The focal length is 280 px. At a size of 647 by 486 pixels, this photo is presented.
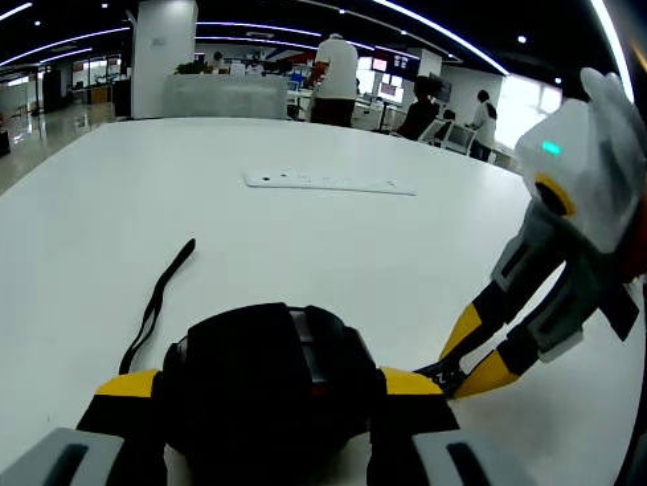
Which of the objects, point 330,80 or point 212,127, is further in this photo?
point 330,80

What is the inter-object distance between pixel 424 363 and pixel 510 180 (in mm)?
1282

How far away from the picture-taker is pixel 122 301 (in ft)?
0.523

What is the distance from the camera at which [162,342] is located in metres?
0.145

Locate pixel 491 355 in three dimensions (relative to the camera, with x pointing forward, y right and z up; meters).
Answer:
(0.145, 0.112, -0.070)

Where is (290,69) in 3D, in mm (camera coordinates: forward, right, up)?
(4850, -542, 3545)

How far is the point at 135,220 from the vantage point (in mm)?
246

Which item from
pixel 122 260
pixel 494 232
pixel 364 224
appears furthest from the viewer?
pixel 494 232

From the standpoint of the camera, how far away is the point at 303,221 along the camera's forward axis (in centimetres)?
31.3

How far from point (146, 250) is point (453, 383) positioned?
0.268m

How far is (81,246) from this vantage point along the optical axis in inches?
7.48

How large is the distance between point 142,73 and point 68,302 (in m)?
5.364

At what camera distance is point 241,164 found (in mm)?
438

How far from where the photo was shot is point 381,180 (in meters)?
0.504

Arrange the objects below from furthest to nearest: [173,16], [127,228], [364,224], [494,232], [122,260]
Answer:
[173,16] → [494,232] → [364,224] → [127,228] → [122,260]

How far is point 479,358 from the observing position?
0.622 ft

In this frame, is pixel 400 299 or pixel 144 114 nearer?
pixel 400 299

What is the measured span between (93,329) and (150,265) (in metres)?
0.078

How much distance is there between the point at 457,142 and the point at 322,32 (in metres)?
4.181

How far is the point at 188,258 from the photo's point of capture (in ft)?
0.714

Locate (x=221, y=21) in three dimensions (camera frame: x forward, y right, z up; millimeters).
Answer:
(4179, -1904, 4718)

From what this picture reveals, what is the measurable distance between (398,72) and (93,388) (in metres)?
3.654
